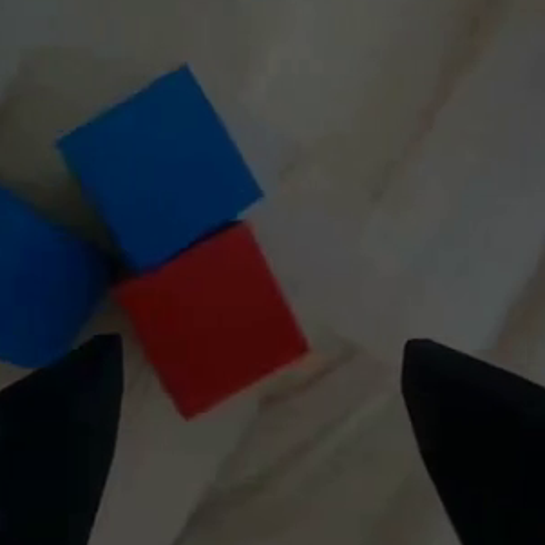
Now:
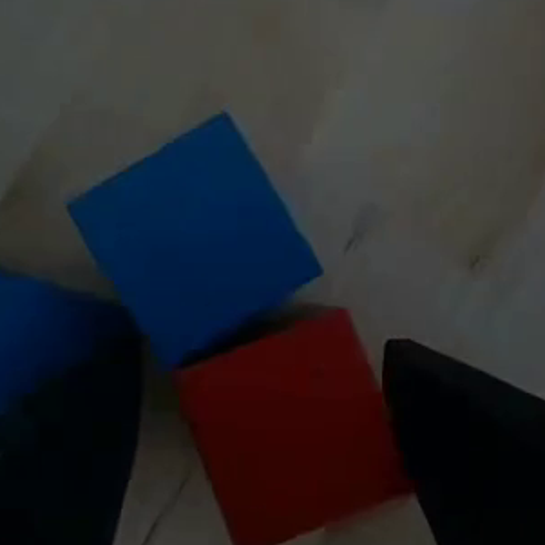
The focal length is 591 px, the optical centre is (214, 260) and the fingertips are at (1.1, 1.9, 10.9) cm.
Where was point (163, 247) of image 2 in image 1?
[140, 176]
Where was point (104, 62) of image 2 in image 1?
[71, 11]
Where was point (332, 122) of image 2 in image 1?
[269, 71]
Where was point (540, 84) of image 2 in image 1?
[438, 43]
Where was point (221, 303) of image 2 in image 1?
[185, 220]
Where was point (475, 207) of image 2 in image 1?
[379, 141]
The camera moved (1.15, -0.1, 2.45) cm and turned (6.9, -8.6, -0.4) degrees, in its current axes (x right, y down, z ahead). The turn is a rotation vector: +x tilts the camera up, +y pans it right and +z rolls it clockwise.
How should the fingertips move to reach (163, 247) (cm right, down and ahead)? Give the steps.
Same point in image 1: (140, 176)
Lens distortion: small
Corrected for the turn = (140, 176) rotated by (-6.9, 8.6, 0.4) degrees = (230, 248)
Disparity in x = 230 - 163 = 67 px
Pixels from centre = 230 - 214 = 16 px
Depth = (focal length * move right - pixels from centre * move ahead) / disparity = (591 * 1.15 - 16 * 2.45) / 67 = (679.65 - 39.2) / 67 = 640.45 / 67 = 9.6 cm
Right of the camera = (x - centre x) * depth / focal length = (163 - 214) * 9.6 / 591 = -0.8 cm
Down from the camera = (y - centre y) * depth / focal length = (247 - 260) * 9.6 / 591 = -0.2 cm
Offset = (right, down, depth) - fingertips = (-0.8, -0.2, 9.6) - (1.1, 1.9, 10.9) = (-1.9, -2.1, -1.3) cm
If I closed now, would that point be between the fingertips? no
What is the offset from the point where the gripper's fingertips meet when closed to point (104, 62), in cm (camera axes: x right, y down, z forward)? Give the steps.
Same point in image 1: (71, 11)
Lens distortion: small
Corrected for the turn = (71, 11) rotated by (-6.9, 8.6, 0.4) degrees = (168, 95)
Disparity in x = 168 - 104 = 64 px
Pixels from centre = 168 - 214 = -46 px
Depth = (focal length * move right - pixels from centre * move ahead) / disparity = (591 * 1.15 - (-46) * 2.45) / 64 = (679.65 - (-112.7)) / 64 = 792.35 / 64 = 12.4 cm
Right of the camera = (x - centre x) * depth / focal length = (104 - 214) * 12.4 / 591 = -2.3 cm
Down from the camera = (y - centre y) * depth / focal length = (62 - 260) * 12.4 / 591 = -4.2 cm
Offset = (right, down, depth) - fingertips = (-2.3, -4.2, 12.4) - (1.1, 1.9, 10.9) = (-3.4, -6.1, 1.5) cm
If I closed now, would that point be between the fingertips? no
